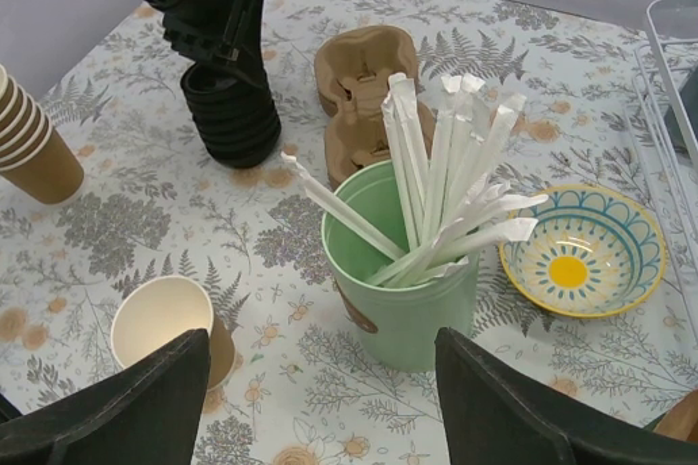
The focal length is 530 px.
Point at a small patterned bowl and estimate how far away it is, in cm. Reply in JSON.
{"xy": [590, 261], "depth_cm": 45.8}
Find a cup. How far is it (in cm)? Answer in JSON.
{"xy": [167, 307], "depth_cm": 45.2}
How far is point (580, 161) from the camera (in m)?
0.521
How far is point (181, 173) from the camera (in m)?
0.624
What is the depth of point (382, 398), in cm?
45.1
